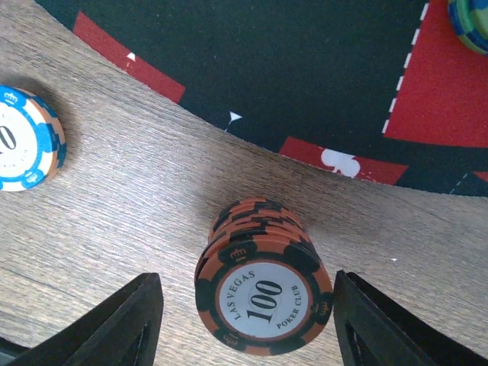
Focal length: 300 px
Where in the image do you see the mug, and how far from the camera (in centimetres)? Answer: can't see any mug
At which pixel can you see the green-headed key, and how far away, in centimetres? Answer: green-headed key not found
